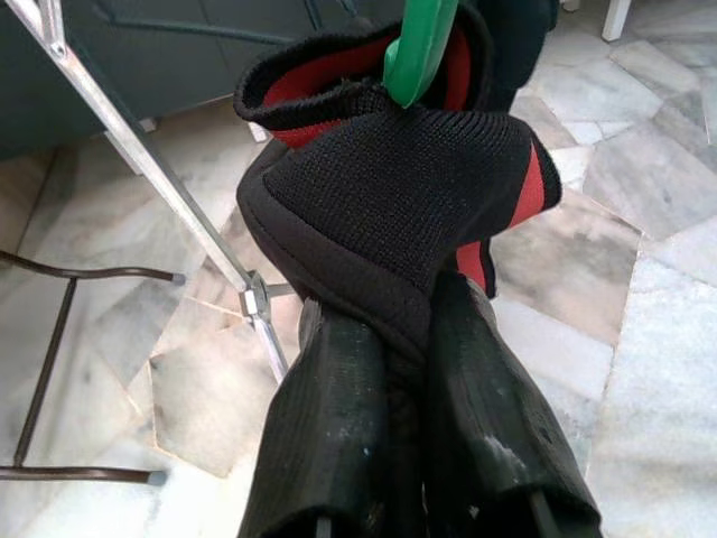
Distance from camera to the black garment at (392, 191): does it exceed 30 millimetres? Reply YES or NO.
YES
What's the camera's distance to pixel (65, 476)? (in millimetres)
741
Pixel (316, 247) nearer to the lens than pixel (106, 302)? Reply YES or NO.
YES
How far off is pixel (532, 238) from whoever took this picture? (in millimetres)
985
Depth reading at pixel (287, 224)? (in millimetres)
77
